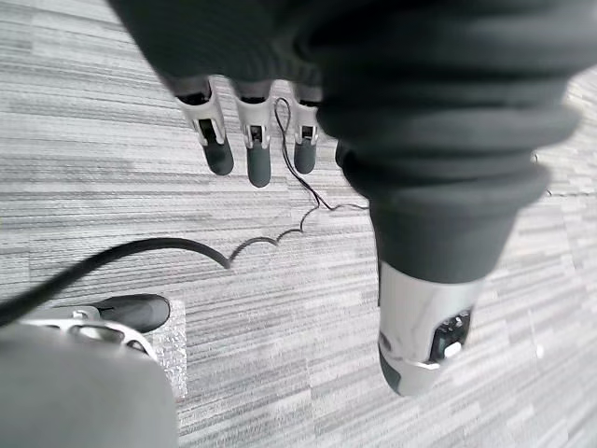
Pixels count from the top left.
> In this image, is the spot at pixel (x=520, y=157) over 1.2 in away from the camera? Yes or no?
Yes
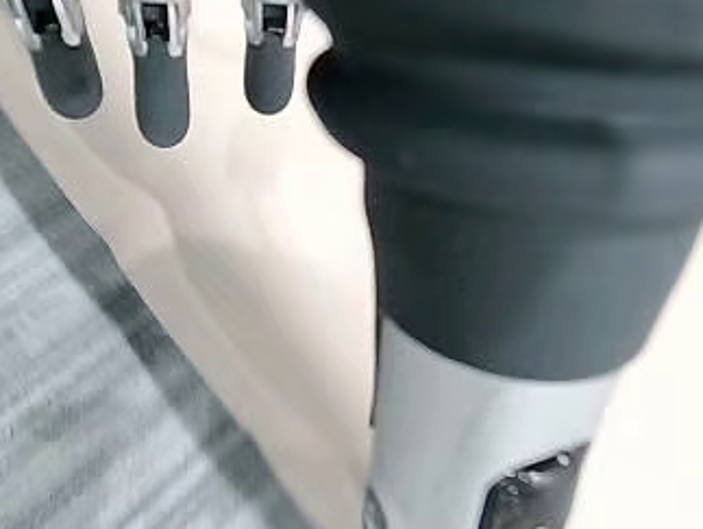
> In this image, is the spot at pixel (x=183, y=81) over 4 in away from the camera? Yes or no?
Yes
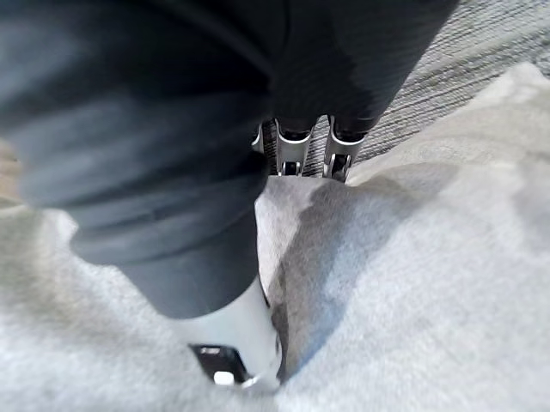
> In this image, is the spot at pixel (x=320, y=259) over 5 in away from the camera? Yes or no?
No
